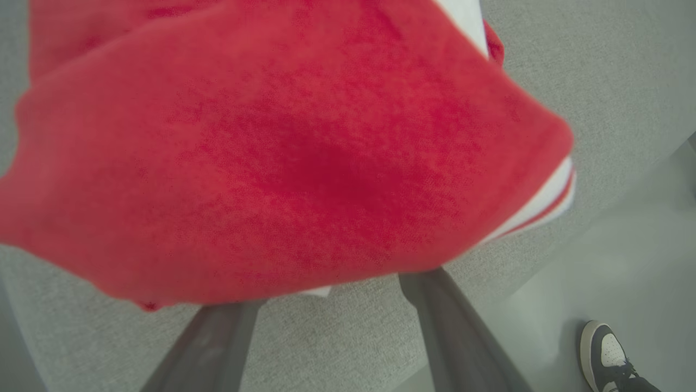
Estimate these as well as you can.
How far back from the lens is the seat at (544, 71)?
Answer: 15.4 centimeters
Distance of the spot at (533, 68) from the lens?
Answer: 15.2 centimeters
Tell me how far it is between the seat at (544, 71) and the spot at (589, 23).
Answer: 8.1 centimeters
Would you say the spot at (609, 110) sits under 8 centimeters away from the camera? (yes/no)
Answer: no
From this vantage point, how far off is the spot at (576, 54)?
Answer: 16.6 centimeters
The spot at (580, 68) — depth?
Answer: 16.4 centimeters
Let me check the distance from the spot at (551, 54) to the spot at (533, 68).
Answer: 2.4 centimeters
Along the viewing direction, how far away is the spot at (551, 54)?
Answer: 15.9 centimeters
